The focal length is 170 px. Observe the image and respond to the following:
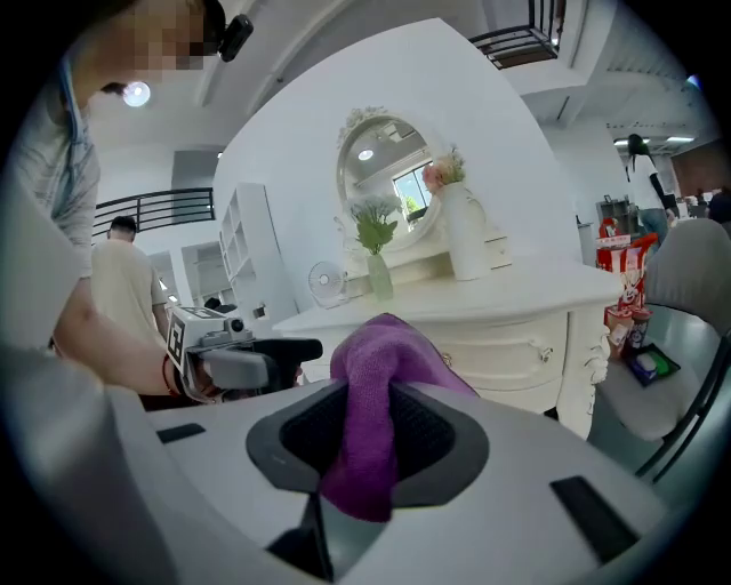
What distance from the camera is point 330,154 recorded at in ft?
2.526

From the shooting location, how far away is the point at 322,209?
902 millimetres

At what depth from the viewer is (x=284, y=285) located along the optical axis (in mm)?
1290

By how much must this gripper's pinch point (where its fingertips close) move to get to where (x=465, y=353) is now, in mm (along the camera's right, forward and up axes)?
(163, 144, -45)

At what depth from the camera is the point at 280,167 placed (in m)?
1.046

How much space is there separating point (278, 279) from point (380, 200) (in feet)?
3.806

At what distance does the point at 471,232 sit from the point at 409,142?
0.514 meters

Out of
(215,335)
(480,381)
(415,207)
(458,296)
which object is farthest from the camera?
(415,207)

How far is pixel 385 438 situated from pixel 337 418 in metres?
0.032

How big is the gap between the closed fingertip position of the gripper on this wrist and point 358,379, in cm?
1.2

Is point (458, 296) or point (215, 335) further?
point (458, 296)

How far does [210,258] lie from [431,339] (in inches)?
176.32

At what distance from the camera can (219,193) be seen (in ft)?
6.912

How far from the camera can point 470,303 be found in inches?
10.20

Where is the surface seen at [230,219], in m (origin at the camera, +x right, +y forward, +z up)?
(-1.354, 1.335, 0.716)

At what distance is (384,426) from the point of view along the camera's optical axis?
0.289 ft

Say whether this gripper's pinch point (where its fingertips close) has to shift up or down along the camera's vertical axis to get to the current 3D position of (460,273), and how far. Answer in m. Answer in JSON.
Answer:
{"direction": "up", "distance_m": 0.101}

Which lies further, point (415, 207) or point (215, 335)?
point (415, 207)

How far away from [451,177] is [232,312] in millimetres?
2755

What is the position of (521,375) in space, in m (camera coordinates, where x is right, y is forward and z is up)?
(0.231, 0.196, -0.125)

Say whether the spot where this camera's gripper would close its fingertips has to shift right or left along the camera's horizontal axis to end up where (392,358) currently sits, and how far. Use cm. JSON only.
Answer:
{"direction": "right", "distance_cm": 2.2}

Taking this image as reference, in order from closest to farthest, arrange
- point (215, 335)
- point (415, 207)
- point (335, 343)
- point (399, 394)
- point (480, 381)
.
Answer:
point (399, 394) → point (215, 335) → point (480, 381) → point (335, 343) → point (415, 207)

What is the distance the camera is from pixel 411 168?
596mm

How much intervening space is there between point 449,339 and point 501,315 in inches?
3.77

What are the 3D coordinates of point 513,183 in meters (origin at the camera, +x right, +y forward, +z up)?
(0.458, 0.394, 0.350)

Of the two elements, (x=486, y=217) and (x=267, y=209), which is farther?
(x=267, y=209)

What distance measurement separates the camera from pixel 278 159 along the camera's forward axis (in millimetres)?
1042
